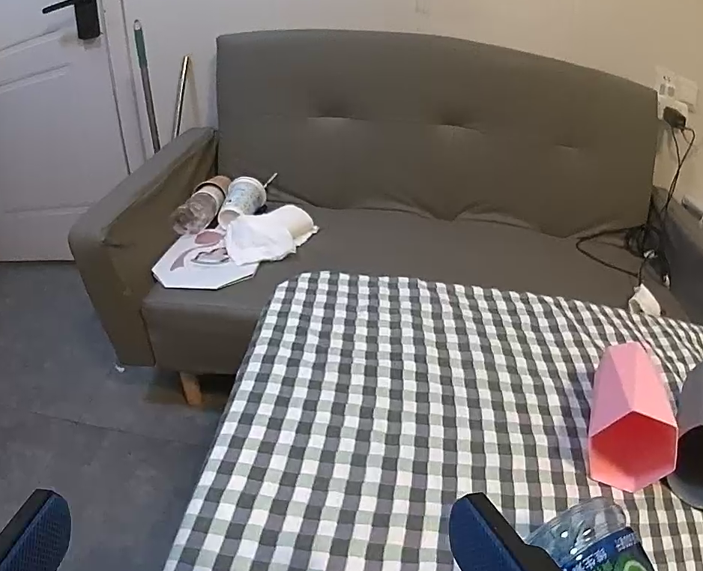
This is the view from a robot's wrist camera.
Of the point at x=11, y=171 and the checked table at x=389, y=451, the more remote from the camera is the point at x=11, y=171.
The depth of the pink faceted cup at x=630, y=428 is 23.6 cm.
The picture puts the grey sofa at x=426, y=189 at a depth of 110.6 cm.
